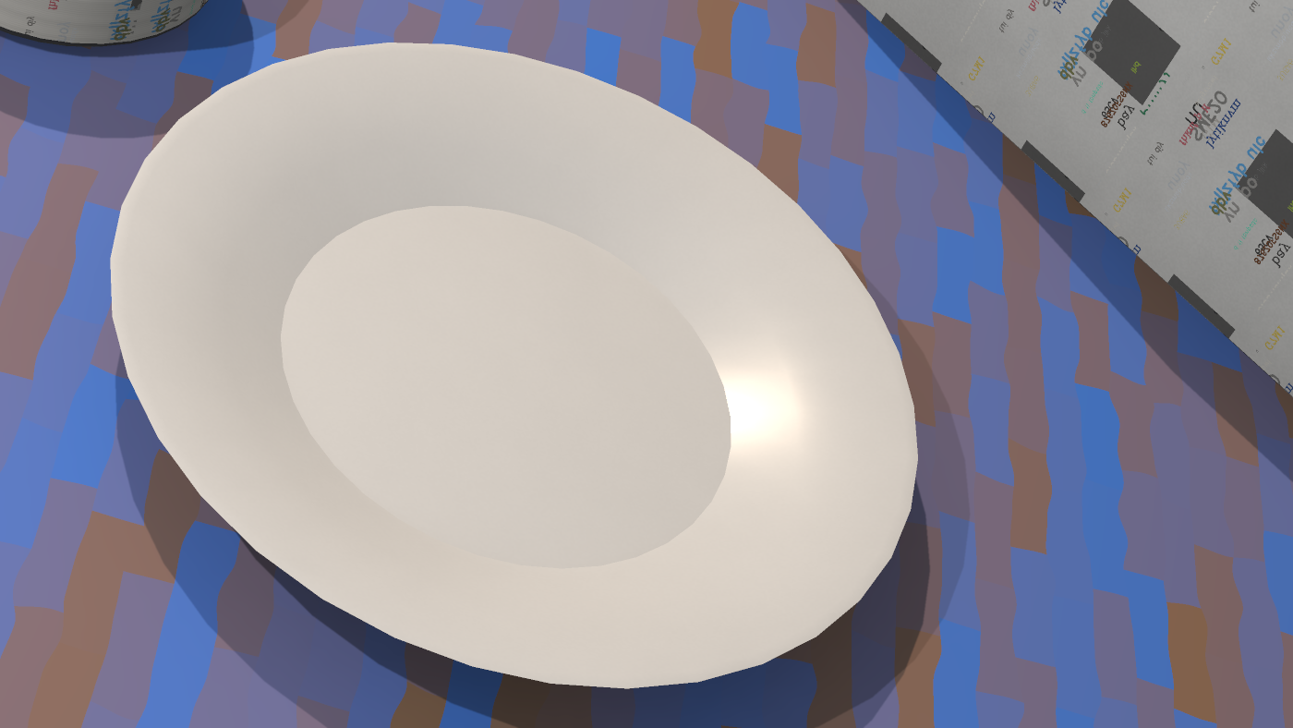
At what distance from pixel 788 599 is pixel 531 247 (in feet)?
0.390

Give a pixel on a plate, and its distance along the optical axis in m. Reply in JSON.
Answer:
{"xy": [513, 365], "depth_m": 0.622}

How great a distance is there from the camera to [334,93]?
0.644 m

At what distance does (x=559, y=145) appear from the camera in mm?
666

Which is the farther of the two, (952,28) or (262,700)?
(952,28)

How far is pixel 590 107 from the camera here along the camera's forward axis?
0.672 meters

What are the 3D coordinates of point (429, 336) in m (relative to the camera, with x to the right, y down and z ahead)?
(-0.051, -0.006, 0.619)

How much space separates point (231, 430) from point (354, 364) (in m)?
0.045

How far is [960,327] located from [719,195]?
7.5 cm

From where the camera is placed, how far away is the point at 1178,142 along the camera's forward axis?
2.338 ft

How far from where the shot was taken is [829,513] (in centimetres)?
61.1

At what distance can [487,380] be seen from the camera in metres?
0.616

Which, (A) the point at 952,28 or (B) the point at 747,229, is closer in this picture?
(B) the point at 747,229

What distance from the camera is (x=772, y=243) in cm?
66.4

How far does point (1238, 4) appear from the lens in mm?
684

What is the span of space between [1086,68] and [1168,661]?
0.175m

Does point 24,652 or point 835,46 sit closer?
point 24,652

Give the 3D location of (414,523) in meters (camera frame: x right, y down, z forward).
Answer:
(-0.051, 0.035, 0.580)
